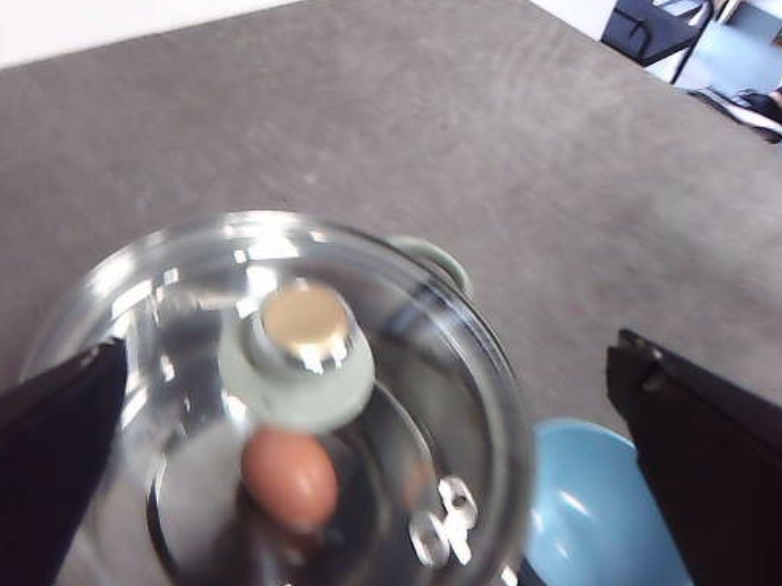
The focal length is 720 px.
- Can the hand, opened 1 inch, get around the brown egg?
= no
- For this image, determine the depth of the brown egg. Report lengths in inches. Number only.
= 15.4
